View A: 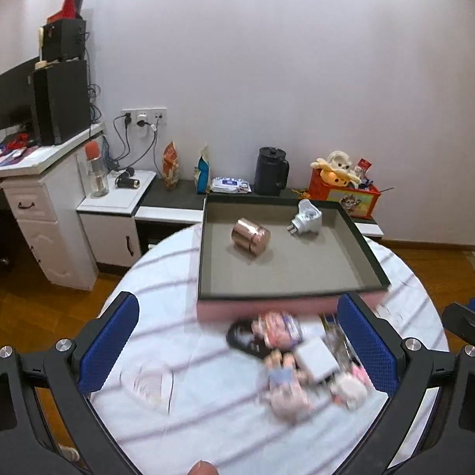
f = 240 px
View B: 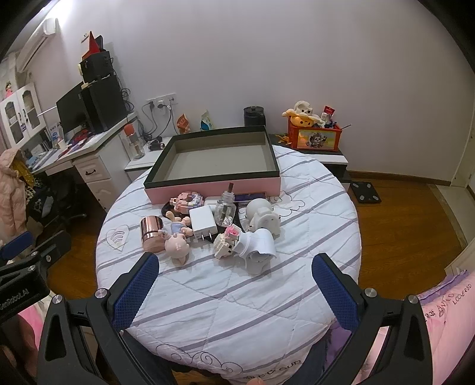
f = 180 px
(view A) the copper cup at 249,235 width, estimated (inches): 2.6
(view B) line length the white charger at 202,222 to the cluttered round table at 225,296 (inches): 5.0
